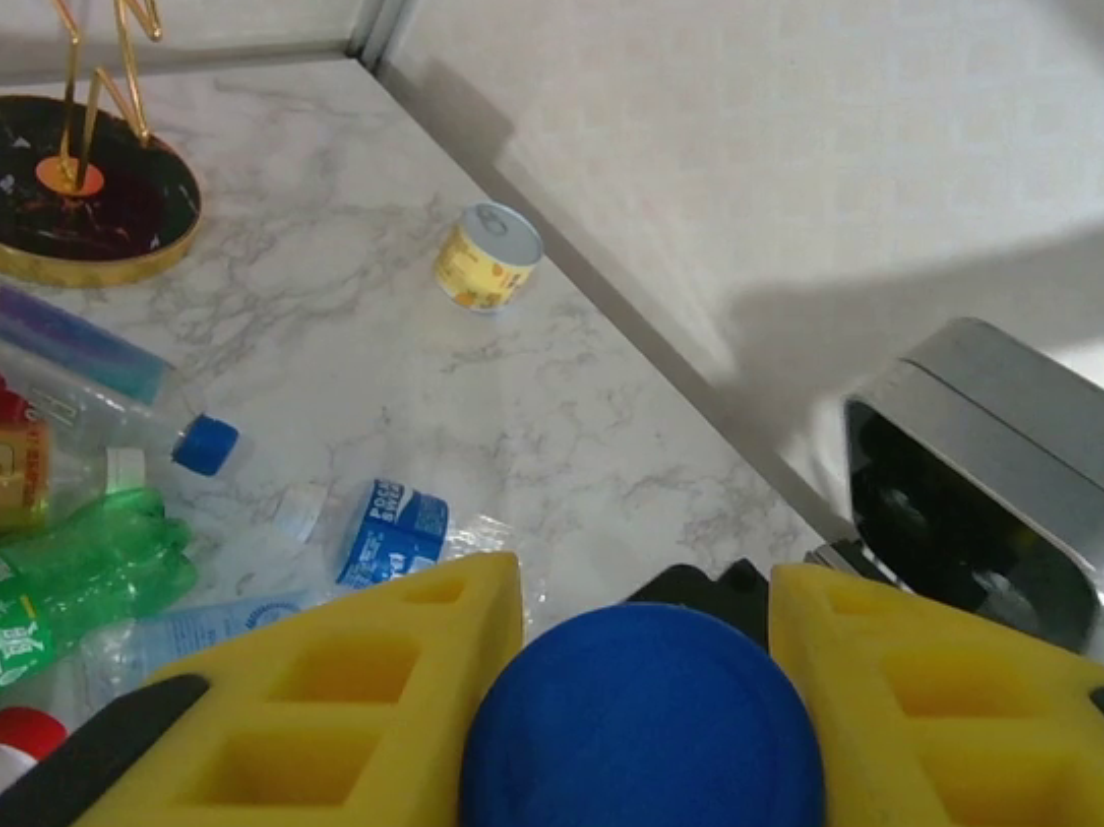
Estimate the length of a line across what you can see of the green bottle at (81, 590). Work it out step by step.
Real span ~ 5.1 cm
Opposite edges: (51, 529), (99, 627)
Apparent span = sqrt((99 - 51)**2 + (627 - 529)**2) = 109 px
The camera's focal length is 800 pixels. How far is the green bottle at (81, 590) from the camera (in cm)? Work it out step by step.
Depth = focal length * real span / apparent span = 800 * 5.1 / 109 = 37.4 cm
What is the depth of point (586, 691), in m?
0.070
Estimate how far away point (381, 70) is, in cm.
85.9
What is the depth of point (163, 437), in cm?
44.3
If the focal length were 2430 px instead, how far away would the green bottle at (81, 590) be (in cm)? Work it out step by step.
Depth = focal length * real span / apparent span = 2430 * 5.1 / 109 = 113.7 cm
